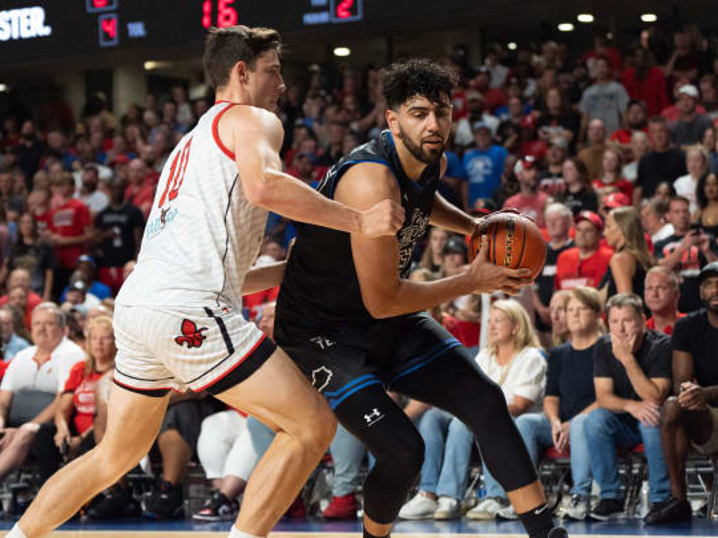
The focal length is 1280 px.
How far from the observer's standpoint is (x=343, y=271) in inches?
171

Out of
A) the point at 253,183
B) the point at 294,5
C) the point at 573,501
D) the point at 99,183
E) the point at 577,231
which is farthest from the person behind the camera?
the point at 99,183

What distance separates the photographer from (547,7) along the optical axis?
11647 mm

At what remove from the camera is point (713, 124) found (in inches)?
430

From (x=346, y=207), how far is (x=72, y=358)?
207 inches

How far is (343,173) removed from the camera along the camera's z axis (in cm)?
423

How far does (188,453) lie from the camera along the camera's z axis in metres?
7.92

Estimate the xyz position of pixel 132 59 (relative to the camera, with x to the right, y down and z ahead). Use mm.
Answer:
(-2509, -2326, 14140)

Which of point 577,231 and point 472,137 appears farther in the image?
point 472,137

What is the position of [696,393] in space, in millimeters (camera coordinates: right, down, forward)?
(1751, 649, 6686)

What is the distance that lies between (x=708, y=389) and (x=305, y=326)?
3.10 meters

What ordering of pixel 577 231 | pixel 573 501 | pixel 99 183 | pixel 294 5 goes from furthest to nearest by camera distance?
1. pixel 99 183
2. pixel 294 5
3. pixel 577 231
4. pixel 573 501

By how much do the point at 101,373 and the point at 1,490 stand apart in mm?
1126

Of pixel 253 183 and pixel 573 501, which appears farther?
pixel 573 501

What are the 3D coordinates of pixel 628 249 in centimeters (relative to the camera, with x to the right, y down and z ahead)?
(173, -13, 827)

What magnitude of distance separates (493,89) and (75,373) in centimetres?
669

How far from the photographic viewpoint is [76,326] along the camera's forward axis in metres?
9.37

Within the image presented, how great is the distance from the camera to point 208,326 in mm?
3846

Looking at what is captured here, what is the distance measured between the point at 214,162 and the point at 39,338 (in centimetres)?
516

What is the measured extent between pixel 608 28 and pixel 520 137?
3492mm

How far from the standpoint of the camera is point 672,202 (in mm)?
8677

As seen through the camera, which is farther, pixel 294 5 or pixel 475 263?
pixel 294 5

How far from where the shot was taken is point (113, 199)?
1224 cm
